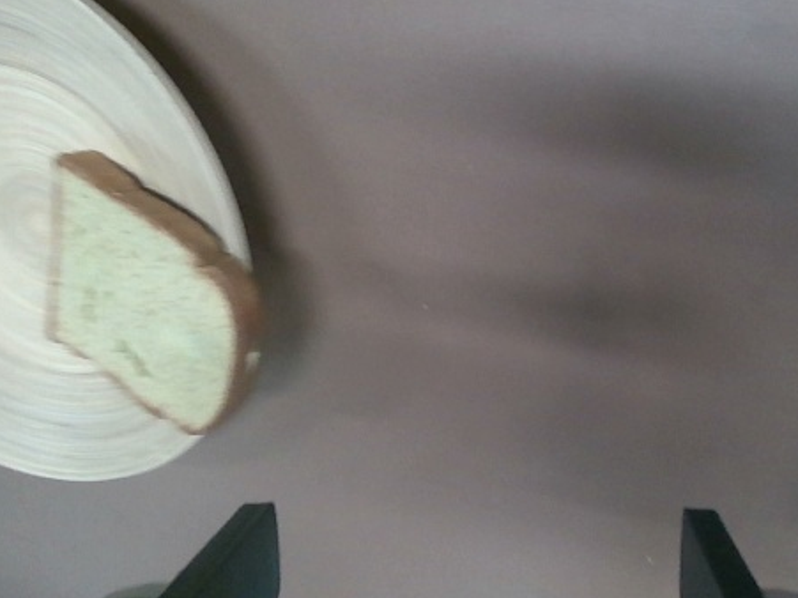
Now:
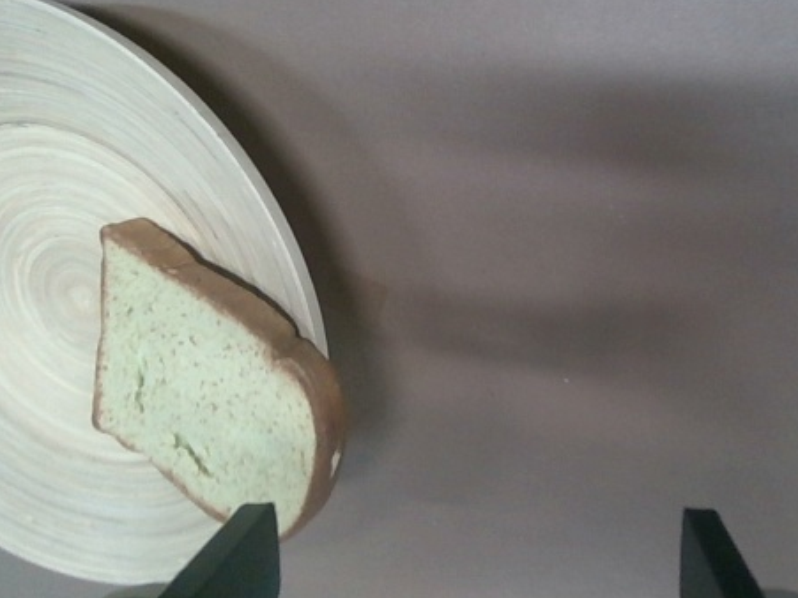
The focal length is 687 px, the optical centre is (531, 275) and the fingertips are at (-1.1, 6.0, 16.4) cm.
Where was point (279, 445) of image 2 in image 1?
[204, 344]
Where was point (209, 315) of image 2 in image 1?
[148, 231]
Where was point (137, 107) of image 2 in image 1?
[85, 50]
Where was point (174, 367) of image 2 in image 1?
[118, 279]
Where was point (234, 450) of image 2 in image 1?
[168, 351]
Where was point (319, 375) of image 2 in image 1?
[239, 282]
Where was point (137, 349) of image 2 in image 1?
[87, 265]
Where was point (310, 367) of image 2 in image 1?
[232, 274]
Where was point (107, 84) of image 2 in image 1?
[59, 28]
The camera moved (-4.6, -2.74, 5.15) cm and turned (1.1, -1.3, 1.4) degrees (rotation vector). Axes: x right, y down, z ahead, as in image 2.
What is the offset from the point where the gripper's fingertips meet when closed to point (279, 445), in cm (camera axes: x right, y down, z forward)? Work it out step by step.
Match in image 1: (204, 344)
Lens distortion: small
Corrected for the turn = (204, 344) rotated by (-1.1, 1.3, -1.4) degrees = (224, 364)
Parallax in y = 364 - 445 = -81 px
Pixels from centre = 364 - 275 = 89 px
Depth = (focal length × move down - pixels from centre × move ahead) / parallax = (687 × (-2.74) - 89 × 5.15) / (-81) = (-1882.38 - 458.35) / (-81) = -2340.73 / (-81) = 28.9 cm
Right of the camera = (x - centre x) × depth / focal length = (279 - 531) × 28.9 / 687 = -10.6 cm
Down from the camera = (y - centre y) × depth / focal length = (445 - 275) × 28.9 / 687 = 7.2 cm
Offset = (right, down, depth) - fingertips = (-10.6, 7.2, 28.9) - (-1.1, 6.0, 16.4) = (-9.5, 1.2, 12.5) cm
Between the fingers? no
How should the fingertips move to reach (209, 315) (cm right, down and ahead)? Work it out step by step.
Match in image 1: (148, 231)
Lens distortion: small
Corrected for the turn = (148, 231) rotated by (-1.1, 1.3, -1.4) degrees = (168, 254)
Parallax in y = 254 - 315 = -61 px
Pixels from centre = 254 - 275 = -21 px
Depth = (focal length × move down - pixels from centre × move ahead) / parallax = (687 × (-2.74) - (-21) × 5.15) / (-61) = (-1882.38 - (-108.15)) / (-61) = -1774.23 / (-61) = 29.1 cm
Right of the camera = (x - centre x) × depth / focal length = (209 - 531) × 29.1 / 687 = -13.6 cm
Down from the camera = (y - centre y) × depth / focal length = (315 - 275) × 29.1 / 687 = 1.7 cm
Offset = (right, down, depth) - fingertips = (-13.6, 1.7, 29.1) - (-1.1, 6.0, 16.4) = (-12.5, -4.3, 12.7) cm
Between the fingers? no
